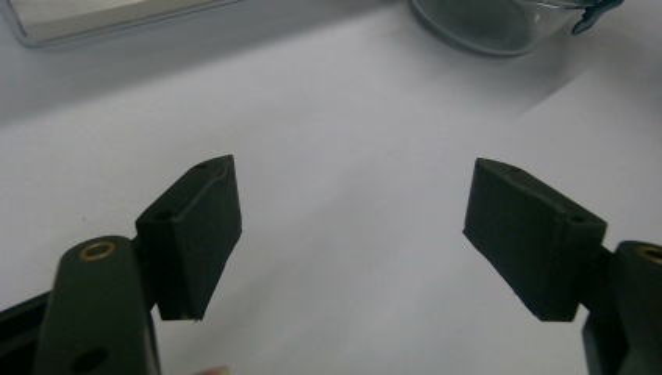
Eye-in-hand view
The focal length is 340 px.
Which is nearer to the camera, would you say: the point at (x=491, y=121) or the point at (x=598, y=358)?

point at (x=598, y=358)

how far away is the point at (x=408, y=303) from the point at (x=160, y=172)
In cm, please. Leave out the unit.

13.0

For this image, determine the depth of the point at (x=612, y=339). In cm, please. Leave out the unit.

6.4

Okay, the point at (x=600, y=202) versus the point at (x=389, y=325): which one's closer to the camera?

point at (x=389, y=325)

What's the range from the camera to the point at (x=408, y=303) (cm)? Leave out the unit.

15.2

need distance the point at (x=598, y=358) to the point at (x=600, y=202)
In cm, please. Leave out the unit.

18.3

Next, the distance between the point at (x=491, y=121) and the point at (x=612, y=339). In cm, please. Leave out the unit.

18.5

